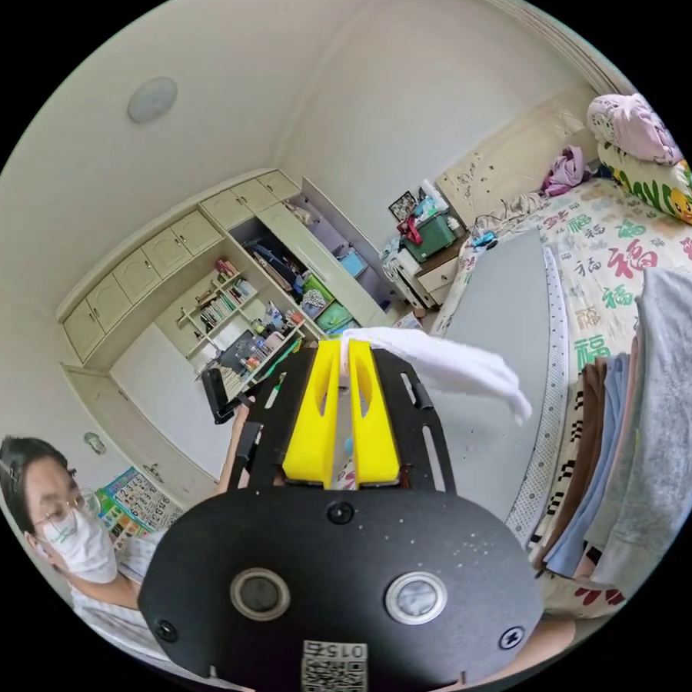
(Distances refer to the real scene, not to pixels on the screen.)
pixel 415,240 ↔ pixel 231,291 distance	2.28 m
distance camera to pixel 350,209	2.57 m
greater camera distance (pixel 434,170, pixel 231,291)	Pixel 231,291
